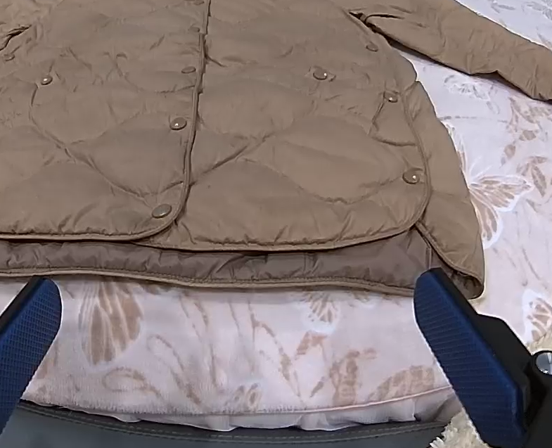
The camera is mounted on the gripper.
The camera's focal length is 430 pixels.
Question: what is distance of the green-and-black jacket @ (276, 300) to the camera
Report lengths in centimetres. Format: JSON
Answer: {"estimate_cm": null}

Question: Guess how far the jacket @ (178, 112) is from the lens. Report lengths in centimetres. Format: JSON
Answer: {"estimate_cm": 33}

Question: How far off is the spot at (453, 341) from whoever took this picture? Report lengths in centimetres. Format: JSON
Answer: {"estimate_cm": 10}

